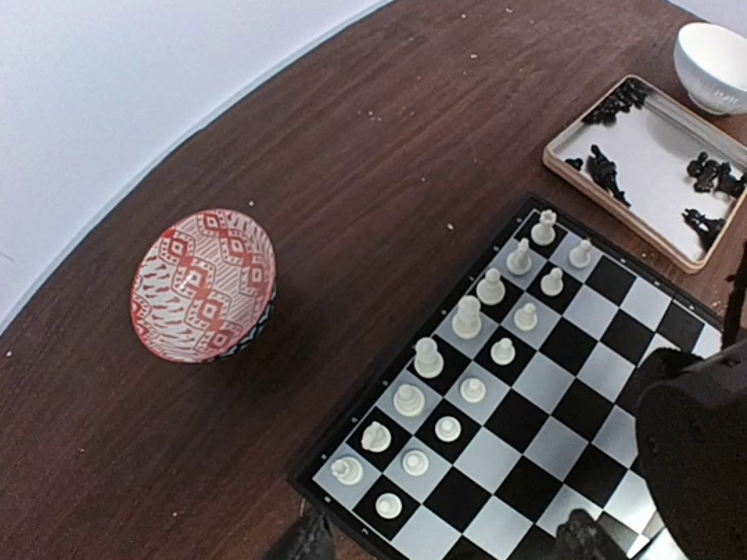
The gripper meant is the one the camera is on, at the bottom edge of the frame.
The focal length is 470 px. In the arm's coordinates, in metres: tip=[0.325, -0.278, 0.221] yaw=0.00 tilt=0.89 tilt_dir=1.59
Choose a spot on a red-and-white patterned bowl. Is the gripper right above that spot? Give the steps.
Red-and-white patterned bowl: pixel (201, 298)
Where the gripper would land: (454, 519)
Error right in the image ~ -0.199 m
Error up in the image ~ 0.153 m
Image right, in the arm's axes = (cos(yaw), sin(yaw)) = (cos(0.00), sin(0.00)) = (1.000, 0.000)
Image up, in the arm's axes = (-sin(yaw), cos(yaw)) = (0.000, 1.000)
Move = error right * image right + error up * image up = -0.199 * (1.000, 0.000) + 0.153 * (0.000, 1.000) = (-0.199, 0.153) m
Goal = tip + move = (0.325, -0.278) + (-0.199, 0.153) = (0.126, -0.125) m
Distance to move = sqrt((-0.199)**2 + 0.153**2) = 0.251 m
Lined up (within 0.02 m)? 0.251 >= 0.02, so no
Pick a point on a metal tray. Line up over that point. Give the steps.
Metal tray: pixel (652, 143)
Where the gripper would land: (454, 519)
Error right in the image ~ 0.195 m
Error up in the image ~ 0.320 m
Image right, in the arm's axes = (cos(yaw), sin(yaw)) = (cos(0.00), sin(0.00)) = (1.000, 0.000)
Image up, in the arm's axes = (-sin(yaw), cos(yaw)) = (0.000, 1.000)
Move = error right * image right + error up * image up = 0.195 * (1.000, 0.000) + 0.320 * (0.000, 1.000) = (0.195, 0.320) m
Goal = tip + move = (0.325, -0.278) + (0.195, 0.320) = (0.520, 0.042) m
Distance to move = sqrt(0.195**2 + 0.320**2) = 0.375 m
Lined up before moving (within 0.02 m)? 0.375 >= 0.02, so no
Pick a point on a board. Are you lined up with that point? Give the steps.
Board: pixel (546, 448)
Where the gripper would land: (454, 519)
Error right in the image ~ 0.058 m
Error up in the image ~ 0.045 m
Image right, in the arm's axes = (cos(yaw), sin(yaw)) = (cos(0.00), sin(0.00)) = (1.000, 0.000)
Image up, in the arm's axes = (-sin(yaw), cos(yaw)) = (0.000, 1.000)
Move = error right * image right + error up * image up = 0.058 * (1.000, 0.000) + 0.045 * (0.000, 1.000) = (0.058, 0.045) m
Goal = tip + move = (0.325, -0.278) + (0.058, 0.045) = (0.383, -0.233) m
Distance to move = sqrt(0.058**2 + 0.045**2) = 0.073 m
Lined up (within 0.02 m)? 0.073 >= 0.02, so no
